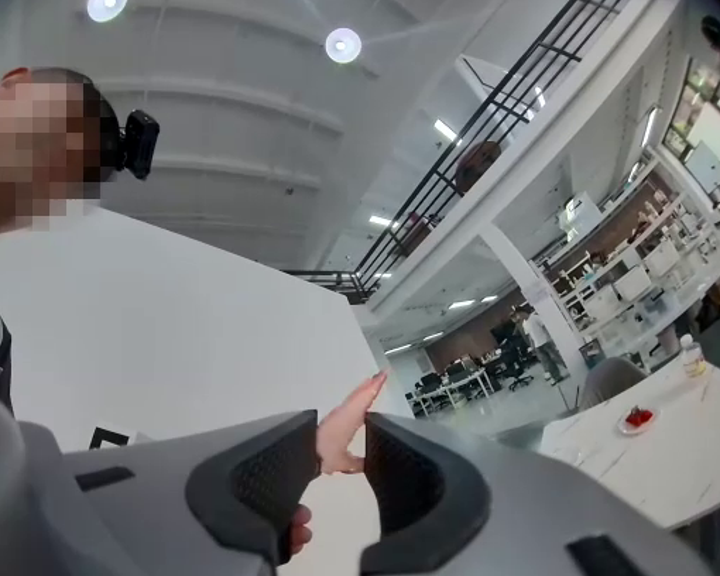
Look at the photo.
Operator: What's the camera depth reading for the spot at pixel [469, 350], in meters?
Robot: 6.85
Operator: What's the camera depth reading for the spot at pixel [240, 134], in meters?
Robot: 3.62
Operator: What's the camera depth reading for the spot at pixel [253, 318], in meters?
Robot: 1.14
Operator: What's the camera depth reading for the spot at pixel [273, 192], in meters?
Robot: 4.84
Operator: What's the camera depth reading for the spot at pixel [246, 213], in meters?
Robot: 4.91
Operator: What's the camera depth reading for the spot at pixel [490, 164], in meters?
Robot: 2.74
